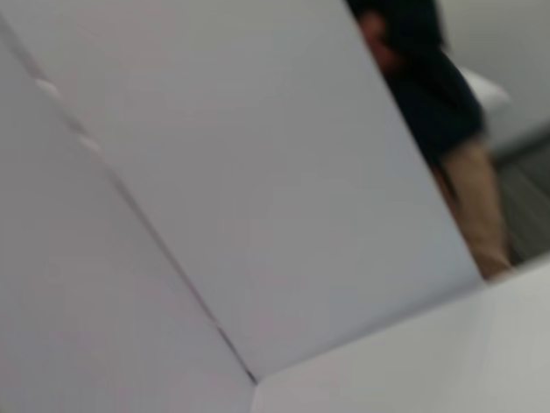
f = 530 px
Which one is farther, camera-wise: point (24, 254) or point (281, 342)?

point (281, 342)

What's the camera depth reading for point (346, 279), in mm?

693

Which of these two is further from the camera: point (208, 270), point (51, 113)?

point (208, 270)

